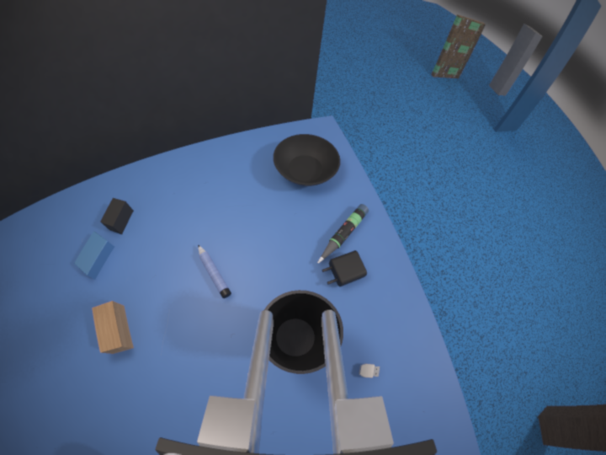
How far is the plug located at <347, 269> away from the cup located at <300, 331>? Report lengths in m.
Around 0.106 metres, point to point.
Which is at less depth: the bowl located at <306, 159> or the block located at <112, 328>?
The block is closest.
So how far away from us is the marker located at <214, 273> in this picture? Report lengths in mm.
I'd estimate 355 millimetres.
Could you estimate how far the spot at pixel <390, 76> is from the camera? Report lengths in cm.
Depth: 189.2 centimetres.
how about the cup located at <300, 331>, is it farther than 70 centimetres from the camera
No.
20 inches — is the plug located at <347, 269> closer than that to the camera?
Yes.
